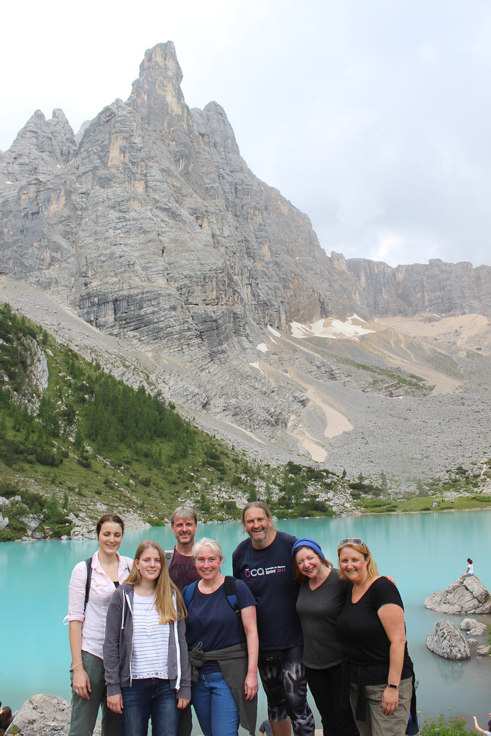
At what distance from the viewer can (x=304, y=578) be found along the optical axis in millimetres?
5281

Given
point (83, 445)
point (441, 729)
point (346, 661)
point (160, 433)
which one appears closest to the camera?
point (346, 661)

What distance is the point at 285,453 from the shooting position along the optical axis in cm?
6756

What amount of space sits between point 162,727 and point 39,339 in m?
68.2

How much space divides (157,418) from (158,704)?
182 ft

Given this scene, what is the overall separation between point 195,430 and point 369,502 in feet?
77.4

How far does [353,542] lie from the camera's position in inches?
189

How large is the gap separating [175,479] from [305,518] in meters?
13.9

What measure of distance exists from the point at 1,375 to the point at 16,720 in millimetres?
52843

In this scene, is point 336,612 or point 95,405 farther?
point 95,405

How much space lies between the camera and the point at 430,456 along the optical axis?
71.5 m

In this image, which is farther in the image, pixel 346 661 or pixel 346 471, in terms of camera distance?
pixel 346 471

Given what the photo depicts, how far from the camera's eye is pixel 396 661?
4344 mm

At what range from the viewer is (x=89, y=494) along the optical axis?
39.6 meters

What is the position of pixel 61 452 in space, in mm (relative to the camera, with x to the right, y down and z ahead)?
(-17619, 8087, 45594)

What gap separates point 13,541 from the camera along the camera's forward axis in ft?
107

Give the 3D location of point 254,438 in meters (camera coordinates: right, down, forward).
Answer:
(1.29, 10.47, 71.12)

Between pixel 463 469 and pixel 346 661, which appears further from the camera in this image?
pixel 463 469

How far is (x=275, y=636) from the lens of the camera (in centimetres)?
523

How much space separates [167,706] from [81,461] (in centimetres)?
4381

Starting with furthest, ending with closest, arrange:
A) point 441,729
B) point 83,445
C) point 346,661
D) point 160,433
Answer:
point 160,433 → point 83,445 → point 441,729 → point 346,661

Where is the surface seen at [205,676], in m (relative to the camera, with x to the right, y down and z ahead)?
(-0.42, 3.20, 4.93)

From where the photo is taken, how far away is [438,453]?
237 feet
